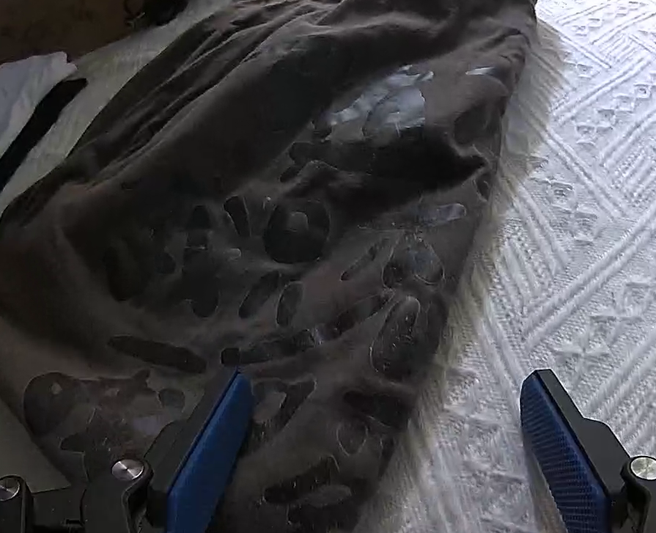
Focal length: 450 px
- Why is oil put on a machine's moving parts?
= It reduces friction and wear between the parts.
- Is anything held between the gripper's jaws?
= No, the jaws are open and not holding anything.
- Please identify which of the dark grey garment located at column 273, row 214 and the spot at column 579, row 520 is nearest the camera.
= spot at column 579, row 520
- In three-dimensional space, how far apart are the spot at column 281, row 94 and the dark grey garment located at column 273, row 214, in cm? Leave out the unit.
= 5.2
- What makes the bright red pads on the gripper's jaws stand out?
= The pads are blue, not red.
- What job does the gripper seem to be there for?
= Handling or folding laundry
